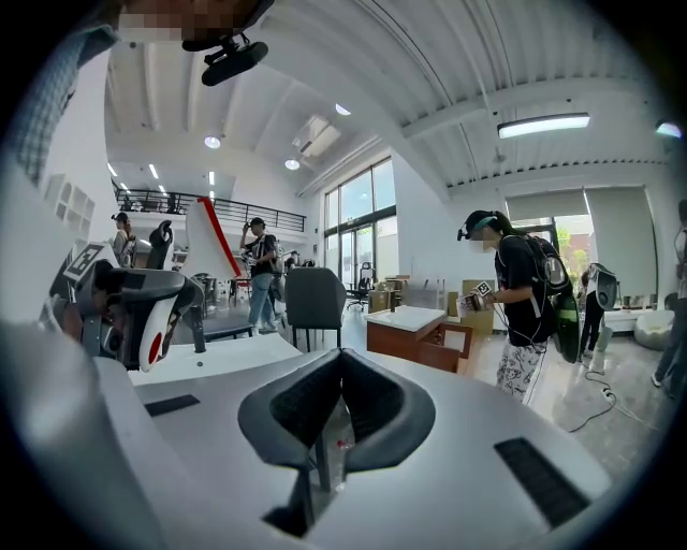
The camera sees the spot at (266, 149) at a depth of 5.24 m.
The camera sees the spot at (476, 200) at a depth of 2.52 m.
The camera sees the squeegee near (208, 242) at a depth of 0.18 m.
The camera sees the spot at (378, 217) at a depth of 4.67 m.
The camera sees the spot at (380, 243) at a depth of 4.61 m.
